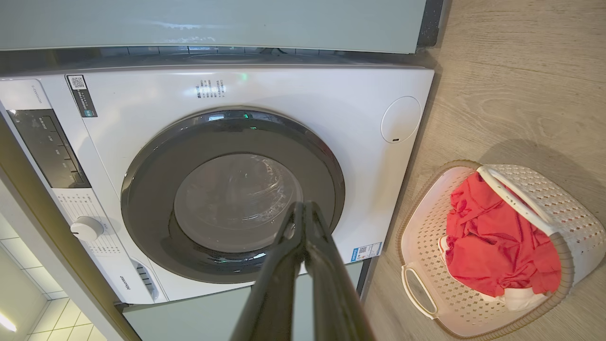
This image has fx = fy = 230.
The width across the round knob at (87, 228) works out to 5.3 centimeters.
